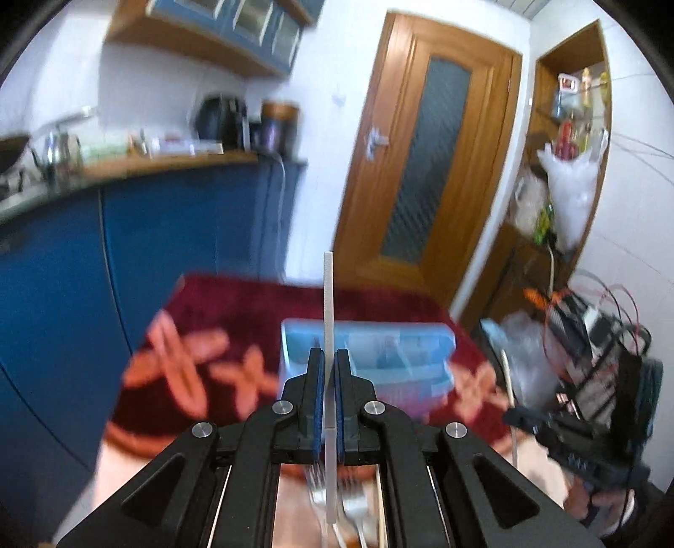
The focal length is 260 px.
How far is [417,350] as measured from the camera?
0.963ft

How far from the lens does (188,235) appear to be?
735 mm

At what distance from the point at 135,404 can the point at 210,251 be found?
0.77m

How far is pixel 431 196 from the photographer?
4.339ft

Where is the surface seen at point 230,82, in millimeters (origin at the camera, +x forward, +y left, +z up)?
(1102, 602, 1230)

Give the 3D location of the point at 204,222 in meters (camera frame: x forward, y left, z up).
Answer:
(0.792, 0.433, 0.223)

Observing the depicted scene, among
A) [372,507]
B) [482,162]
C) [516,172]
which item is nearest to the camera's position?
[372,507]

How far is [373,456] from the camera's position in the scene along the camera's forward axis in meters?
0.07

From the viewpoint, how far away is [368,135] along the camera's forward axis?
1.22 meters

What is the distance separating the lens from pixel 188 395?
0.828 ft

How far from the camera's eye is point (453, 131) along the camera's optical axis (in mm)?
1126

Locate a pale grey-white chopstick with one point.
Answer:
(328, 295)

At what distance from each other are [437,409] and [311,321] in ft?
0.80

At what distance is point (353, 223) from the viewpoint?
1.45 meters

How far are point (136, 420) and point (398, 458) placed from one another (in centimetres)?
28.8

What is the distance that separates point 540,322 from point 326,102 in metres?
1.50

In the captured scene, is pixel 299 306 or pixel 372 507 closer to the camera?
pixel 372 507

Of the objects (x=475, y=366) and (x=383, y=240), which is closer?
(x=475, y=366)
